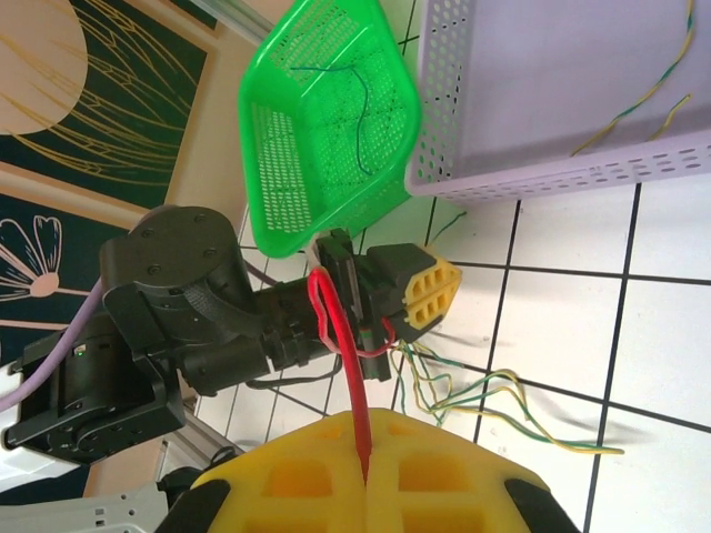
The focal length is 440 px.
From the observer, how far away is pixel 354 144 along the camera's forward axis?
609 mm

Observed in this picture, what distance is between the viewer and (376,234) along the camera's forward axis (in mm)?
545

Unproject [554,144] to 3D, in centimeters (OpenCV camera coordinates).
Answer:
(18.7, -11.8, 40.8)

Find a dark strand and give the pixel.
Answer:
(361, 111)

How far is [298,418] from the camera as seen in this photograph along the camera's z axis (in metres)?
0.567

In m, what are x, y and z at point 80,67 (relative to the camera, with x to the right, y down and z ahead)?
(-0.419, -0.311, 0.662)

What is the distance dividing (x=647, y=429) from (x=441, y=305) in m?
0.173

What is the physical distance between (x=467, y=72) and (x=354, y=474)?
0.515 m

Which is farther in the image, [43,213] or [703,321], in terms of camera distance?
[43,213]

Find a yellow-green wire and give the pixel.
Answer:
(629, 110)

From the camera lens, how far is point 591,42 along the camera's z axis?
40.5cm

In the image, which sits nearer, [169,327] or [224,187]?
[169,327]

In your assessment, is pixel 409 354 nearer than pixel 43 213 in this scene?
Yes

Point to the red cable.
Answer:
(347, 366)

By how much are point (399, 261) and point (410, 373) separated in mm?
203

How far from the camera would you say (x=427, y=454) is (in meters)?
0.071

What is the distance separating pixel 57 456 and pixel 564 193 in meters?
0.423

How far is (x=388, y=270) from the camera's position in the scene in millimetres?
294

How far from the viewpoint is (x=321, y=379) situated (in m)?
0.546

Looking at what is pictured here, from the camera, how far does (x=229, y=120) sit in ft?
2.738
